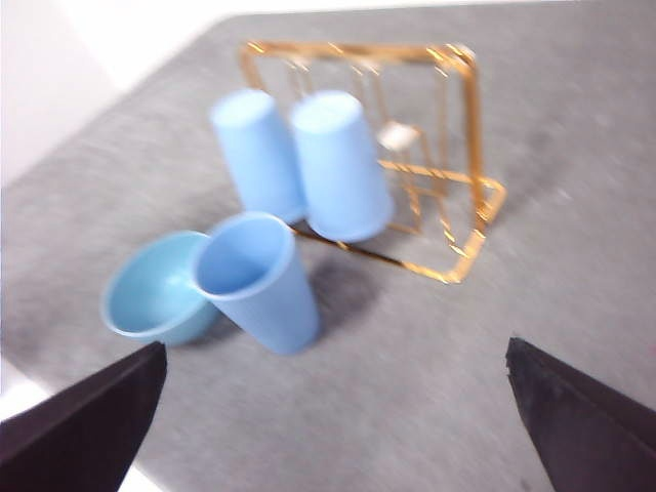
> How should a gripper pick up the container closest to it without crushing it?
Grip its sides gently
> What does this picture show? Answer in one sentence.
Blue cups, a light blue bowl and a gold-coloured wire rack sit on a grey surface, with two dark gripper fingers at the bottom edges.
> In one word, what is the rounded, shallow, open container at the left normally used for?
Eating
> What depth does the camera see the surface at (461, 139) at?
529 millimeters.
> Need the closer of the bowl at (155, 286) and the surface at (51, 422) to the camera.
The surface at (51, 422).
> I'd like to know which is nearer the camera: the surface at (300, 209) or the surface at (531, 294).
The surface at (531, 294).
> depth of the rack at (475, 133)
356 millimeters.
